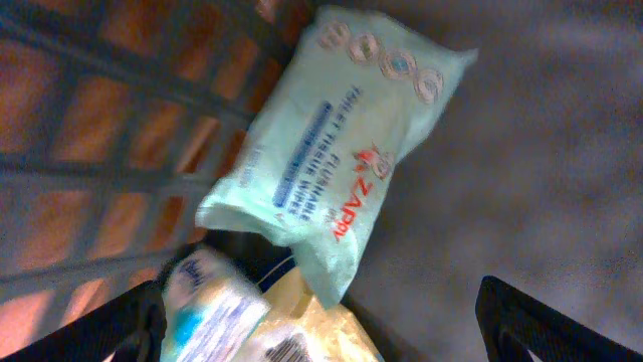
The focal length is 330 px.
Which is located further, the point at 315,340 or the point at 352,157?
the point at 315,340

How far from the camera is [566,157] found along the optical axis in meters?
0.14

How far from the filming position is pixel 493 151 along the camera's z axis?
6.00 inches

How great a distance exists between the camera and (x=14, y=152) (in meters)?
0.08

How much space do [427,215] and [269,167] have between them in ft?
0.26

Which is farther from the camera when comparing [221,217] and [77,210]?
[221,217]

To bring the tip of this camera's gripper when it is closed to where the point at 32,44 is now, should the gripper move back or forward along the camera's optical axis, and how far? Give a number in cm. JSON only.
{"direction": "back", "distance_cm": 2.1}

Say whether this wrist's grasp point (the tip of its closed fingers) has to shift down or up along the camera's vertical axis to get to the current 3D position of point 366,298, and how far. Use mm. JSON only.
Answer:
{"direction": "down", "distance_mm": 25}

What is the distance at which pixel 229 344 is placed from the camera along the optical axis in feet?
0.43

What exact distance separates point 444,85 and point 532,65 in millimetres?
53

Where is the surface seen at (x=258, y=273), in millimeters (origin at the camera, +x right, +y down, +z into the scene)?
(-34, 49, 174)

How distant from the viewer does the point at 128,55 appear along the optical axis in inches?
3.72

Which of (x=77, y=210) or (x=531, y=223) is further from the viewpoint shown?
(x=531, y=223)

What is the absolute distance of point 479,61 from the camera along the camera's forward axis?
0.16 m

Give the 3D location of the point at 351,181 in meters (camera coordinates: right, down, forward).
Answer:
(0.011, 0.000, 0.130)

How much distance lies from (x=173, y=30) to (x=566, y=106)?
16.4 centimetres

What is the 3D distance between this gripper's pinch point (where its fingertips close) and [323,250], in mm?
42

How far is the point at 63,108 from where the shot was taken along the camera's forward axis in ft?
0.28

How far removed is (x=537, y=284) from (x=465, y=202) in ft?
0.15

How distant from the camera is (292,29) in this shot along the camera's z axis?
6.12 inches

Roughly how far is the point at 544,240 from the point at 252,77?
150mm

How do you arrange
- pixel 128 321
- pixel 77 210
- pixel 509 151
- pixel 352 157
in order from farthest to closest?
pixel 509 151 > pixel 352 157 > pixel 77 210 > pixel 128 321

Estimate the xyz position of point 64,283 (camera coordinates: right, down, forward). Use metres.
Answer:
(-0.087, 0.034, 0.109)

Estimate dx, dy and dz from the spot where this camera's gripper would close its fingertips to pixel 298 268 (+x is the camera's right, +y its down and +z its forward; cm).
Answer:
(-1.0, 0.8, 6.0)

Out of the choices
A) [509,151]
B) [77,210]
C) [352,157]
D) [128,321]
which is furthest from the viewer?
[509,151]

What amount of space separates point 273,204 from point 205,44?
6.5cm

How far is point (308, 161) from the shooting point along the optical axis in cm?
13.1
